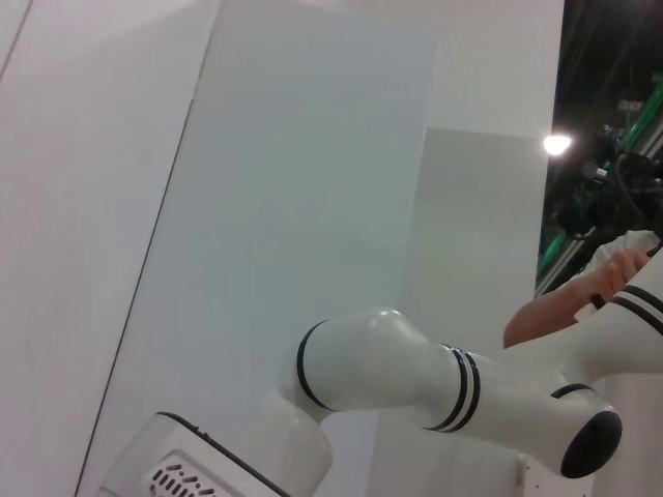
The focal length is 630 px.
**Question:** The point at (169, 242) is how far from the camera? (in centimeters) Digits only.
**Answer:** 102.0

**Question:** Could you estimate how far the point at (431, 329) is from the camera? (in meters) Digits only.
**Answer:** 1.898

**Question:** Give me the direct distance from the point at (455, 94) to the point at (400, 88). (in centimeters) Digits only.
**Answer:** 111.3

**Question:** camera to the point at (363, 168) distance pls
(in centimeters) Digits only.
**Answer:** 103.8

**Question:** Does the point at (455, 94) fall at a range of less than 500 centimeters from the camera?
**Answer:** yes

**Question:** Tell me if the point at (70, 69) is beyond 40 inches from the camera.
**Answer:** no

